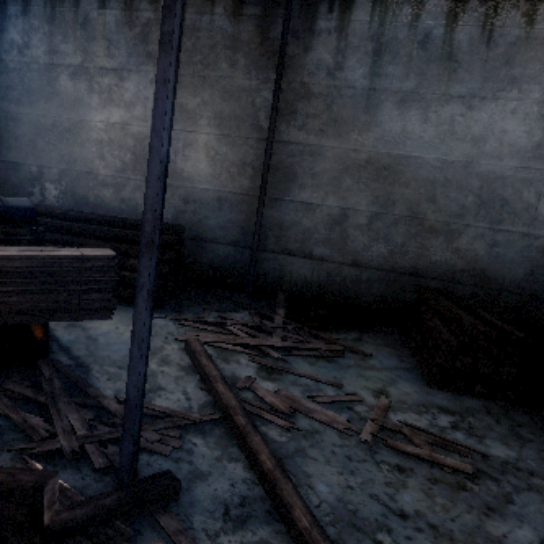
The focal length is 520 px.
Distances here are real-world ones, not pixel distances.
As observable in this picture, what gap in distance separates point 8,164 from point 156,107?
10979 millimetres

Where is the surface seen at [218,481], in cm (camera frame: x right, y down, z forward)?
(-66, 237, 614)

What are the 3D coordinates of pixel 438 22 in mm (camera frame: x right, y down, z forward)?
(3406, -5297, 11491)

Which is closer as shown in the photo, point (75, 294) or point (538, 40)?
point (75, 294)

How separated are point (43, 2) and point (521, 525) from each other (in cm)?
1406

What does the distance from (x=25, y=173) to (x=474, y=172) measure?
1107cm

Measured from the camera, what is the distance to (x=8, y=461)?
5622 millimetres

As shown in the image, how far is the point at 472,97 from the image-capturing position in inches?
464

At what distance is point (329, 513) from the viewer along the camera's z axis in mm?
6046

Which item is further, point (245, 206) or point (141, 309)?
point (245, 206)

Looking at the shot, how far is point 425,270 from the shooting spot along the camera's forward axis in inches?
501

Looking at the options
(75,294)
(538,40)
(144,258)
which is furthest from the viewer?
(538,40)

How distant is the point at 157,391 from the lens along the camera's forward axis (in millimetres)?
7817

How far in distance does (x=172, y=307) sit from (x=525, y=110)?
8.45 m

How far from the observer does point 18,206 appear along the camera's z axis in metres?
7.91

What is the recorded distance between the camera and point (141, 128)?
1265 cm

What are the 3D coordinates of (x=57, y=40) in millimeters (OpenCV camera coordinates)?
(-5498, -6003, 12349)

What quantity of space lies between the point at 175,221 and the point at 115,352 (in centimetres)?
508

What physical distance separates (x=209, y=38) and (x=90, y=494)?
10.3 m

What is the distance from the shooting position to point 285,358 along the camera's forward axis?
9.73m

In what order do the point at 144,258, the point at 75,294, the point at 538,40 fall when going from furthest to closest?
1. the point at 538,40
2. the point at 75,294
3. the point at 144,258

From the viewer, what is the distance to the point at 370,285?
12936 millimetres

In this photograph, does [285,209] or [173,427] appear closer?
[173,427]
